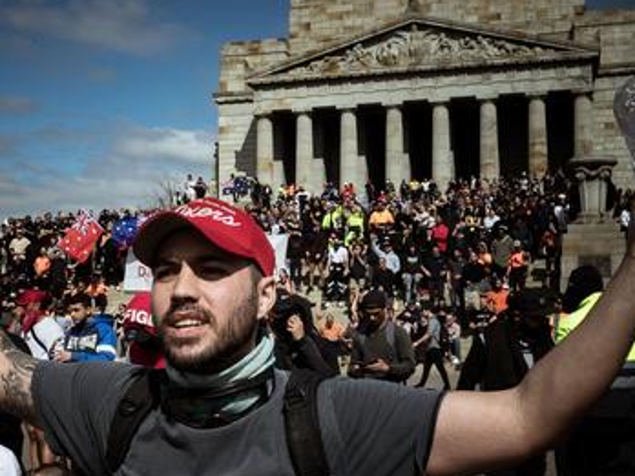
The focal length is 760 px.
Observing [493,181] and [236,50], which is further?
[236,50]

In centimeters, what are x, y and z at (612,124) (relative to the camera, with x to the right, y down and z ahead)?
(1480, -573, 3999)

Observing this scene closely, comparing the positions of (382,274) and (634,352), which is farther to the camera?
(382,274)

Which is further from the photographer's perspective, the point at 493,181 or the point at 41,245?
the point at 493,181

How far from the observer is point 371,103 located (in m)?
39.9

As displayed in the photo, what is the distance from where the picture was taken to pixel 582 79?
37.9m

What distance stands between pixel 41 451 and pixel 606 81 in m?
39.3

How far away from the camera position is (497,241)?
2250 cm

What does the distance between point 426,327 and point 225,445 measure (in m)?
13.7

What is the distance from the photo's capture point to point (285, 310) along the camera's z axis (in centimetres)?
672

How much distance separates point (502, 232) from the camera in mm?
23122

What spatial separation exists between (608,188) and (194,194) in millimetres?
14303

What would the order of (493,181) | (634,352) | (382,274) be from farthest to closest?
(493,181) → (382,274) → (634,352)

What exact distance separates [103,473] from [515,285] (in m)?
16.9

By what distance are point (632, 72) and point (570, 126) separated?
399 centimetres

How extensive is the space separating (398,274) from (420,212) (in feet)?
17.6

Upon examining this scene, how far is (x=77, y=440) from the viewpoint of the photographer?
2135mm

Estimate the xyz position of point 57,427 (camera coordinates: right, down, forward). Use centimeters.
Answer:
(-77, 56, 218)

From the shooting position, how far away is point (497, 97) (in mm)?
38828

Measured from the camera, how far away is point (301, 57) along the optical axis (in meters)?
40.1

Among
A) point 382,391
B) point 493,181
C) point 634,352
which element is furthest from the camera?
point 493,181

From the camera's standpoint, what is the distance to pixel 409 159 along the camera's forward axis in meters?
43.7

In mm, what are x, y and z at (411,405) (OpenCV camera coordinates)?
(226, 408, 1875)
